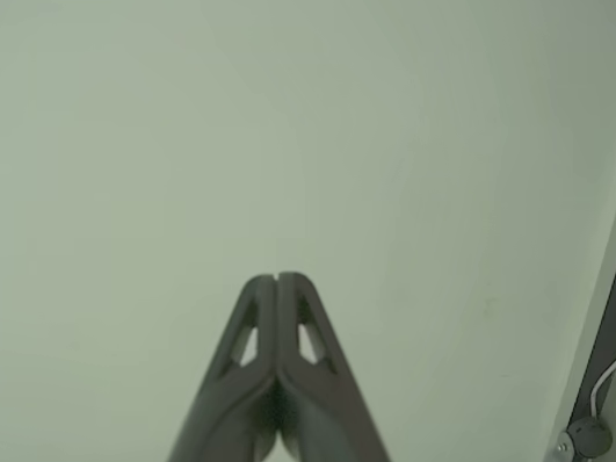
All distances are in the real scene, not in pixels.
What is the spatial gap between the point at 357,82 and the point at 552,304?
1.213ft

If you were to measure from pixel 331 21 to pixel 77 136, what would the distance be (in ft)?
0.880

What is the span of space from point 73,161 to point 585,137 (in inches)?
20.66

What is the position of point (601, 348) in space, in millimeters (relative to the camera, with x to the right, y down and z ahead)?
(365, 147, 740)

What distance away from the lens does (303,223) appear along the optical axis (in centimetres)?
63.0

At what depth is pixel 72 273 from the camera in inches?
24.61

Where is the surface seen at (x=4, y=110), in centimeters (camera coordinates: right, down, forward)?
(-29.2, -11.6, 53.5)

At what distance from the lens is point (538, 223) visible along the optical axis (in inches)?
26.04

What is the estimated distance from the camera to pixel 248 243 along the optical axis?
0.634 meters

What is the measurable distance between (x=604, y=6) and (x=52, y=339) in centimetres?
68.0

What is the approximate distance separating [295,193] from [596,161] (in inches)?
12.57

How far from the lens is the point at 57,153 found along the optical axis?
22.10 inches

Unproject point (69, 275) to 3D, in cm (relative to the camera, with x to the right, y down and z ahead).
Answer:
(-26.7, 5.0, 62.6)

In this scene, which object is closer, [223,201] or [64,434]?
[223,201]

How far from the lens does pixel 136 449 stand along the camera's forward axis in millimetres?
761

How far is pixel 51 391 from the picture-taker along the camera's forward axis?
0.700 m

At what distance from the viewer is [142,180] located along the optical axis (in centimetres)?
58.4

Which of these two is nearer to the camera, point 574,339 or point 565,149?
point 565,149

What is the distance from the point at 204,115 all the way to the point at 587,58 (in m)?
0.374

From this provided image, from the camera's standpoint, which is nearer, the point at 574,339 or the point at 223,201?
the point at 223,201

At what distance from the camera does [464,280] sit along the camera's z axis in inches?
27.09
